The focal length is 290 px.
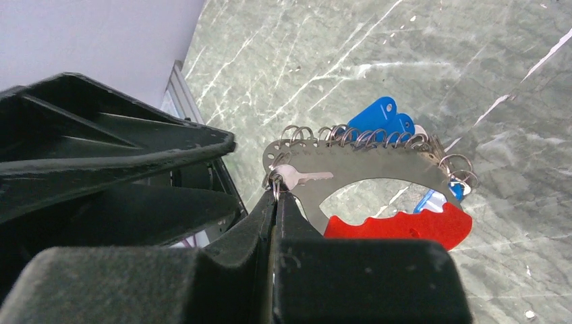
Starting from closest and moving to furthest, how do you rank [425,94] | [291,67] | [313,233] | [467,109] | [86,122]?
[313,233], [86,122], [467,109], [425,94], [291,67]

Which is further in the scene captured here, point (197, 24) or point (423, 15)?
point (197, 24)

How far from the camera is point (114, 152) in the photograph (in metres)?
0.111

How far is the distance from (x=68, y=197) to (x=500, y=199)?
0.248 meters

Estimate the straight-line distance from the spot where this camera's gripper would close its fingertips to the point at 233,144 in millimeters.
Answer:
39

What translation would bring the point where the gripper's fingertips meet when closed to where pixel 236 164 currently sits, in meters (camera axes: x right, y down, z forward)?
(-0.081, -0.013, 0.314)

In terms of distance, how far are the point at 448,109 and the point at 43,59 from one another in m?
0.646

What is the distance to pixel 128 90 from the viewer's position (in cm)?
63.8

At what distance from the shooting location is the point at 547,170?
7.32 inches

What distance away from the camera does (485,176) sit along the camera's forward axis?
0.692 ft

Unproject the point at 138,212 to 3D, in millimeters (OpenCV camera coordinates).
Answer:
(-75, 26, 143)

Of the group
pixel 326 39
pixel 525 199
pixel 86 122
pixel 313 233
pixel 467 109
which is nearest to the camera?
pixel 313 233

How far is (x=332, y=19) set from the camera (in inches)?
12.47

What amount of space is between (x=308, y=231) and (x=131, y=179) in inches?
2.67

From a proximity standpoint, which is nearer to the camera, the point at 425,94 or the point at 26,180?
the point at 26,180

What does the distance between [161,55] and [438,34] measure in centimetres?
55.9

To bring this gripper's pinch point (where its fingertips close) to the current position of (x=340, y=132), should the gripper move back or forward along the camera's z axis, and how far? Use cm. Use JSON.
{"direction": "forward", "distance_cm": 4.6}

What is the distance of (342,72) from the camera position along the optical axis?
30.6cm

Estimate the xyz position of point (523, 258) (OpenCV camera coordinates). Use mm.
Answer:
(157, 66, 195)

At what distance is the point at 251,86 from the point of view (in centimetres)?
43.2

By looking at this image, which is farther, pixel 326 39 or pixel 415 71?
pixel 326 39

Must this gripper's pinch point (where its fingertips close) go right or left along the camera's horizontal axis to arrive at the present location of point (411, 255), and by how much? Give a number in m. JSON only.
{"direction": "right", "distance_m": 0.019}

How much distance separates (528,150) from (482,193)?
0.041 meters

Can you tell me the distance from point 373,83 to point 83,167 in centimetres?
24.7

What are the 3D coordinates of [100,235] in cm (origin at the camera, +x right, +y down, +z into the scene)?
(-8.8, 3.4, 13.3)

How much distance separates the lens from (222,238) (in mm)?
86

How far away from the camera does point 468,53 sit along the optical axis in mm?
219
